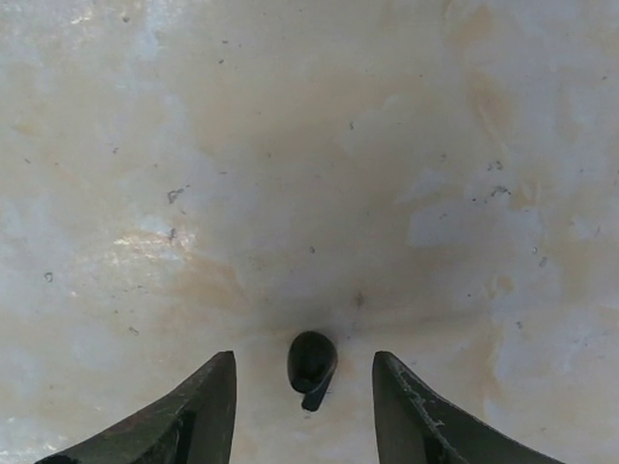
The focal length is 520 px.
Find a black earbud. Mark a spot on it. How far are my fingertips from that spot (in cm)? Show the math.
Where the fingertips would meet: pixel (304, 362), depth ~ 14.9 cm
Black earbud: pixel (312, 358), depth ~ 15.7 cm
Ahead = object depth - fingertip depth = 15.7 - 14.9 = 0.8 cm
Right of the fingertips ~ 0.2 cm
Down from the fingertips ~ 0.0 cm
Total distance = sqrt(ahead**2 + right**2 + down**2) = sqrt(0.8**2 + 0.2**2 + 0.0**2) = 0.8 cm
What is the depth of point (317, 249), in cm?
14.9
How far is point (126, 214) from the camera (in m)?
0.141
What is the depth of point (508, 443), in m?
0.085
